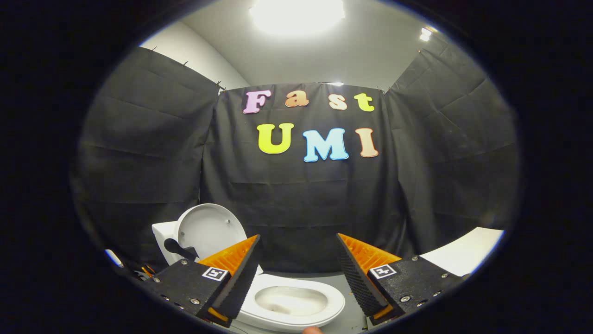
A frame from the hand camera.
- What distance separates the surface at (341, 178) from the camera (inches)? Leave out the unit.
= 46.9
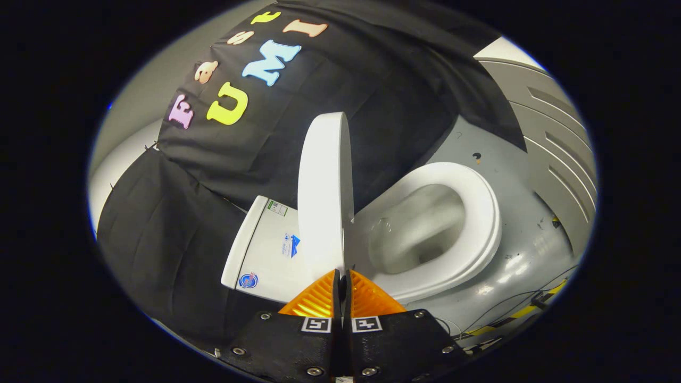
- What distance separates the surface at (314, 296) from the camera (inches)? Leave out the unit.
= 3.9
